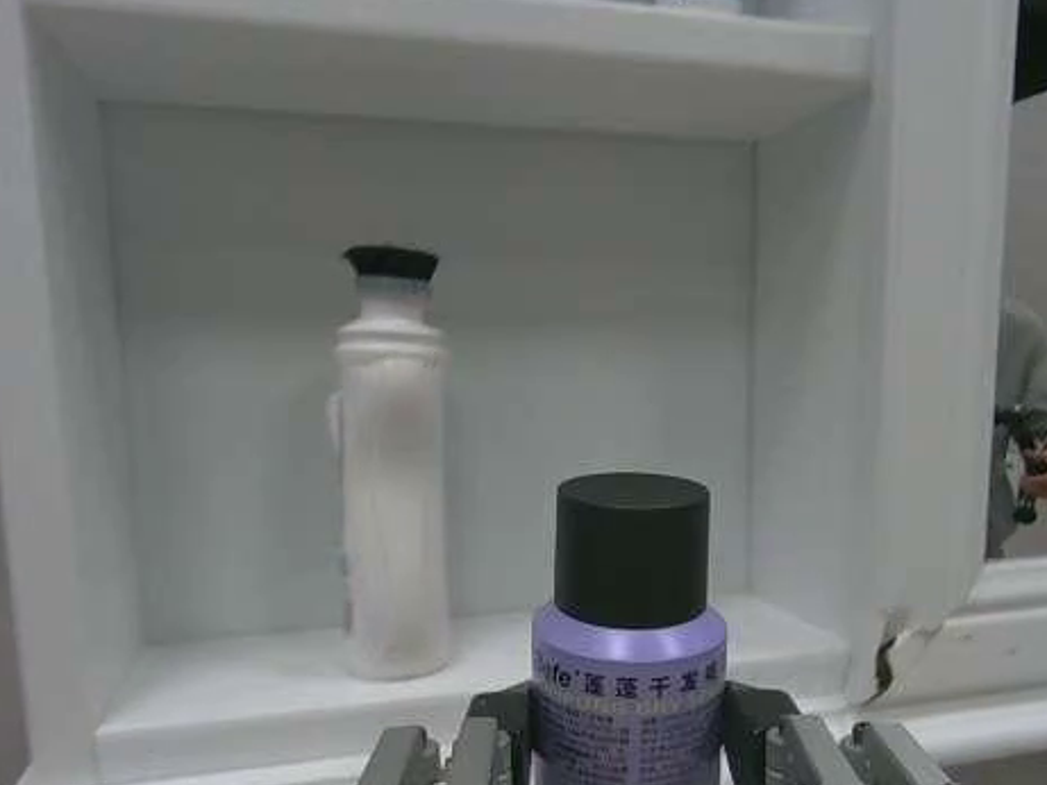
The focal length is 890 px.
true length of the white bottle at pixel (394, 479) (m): 0.15
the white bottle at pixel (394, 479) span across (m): 0.03
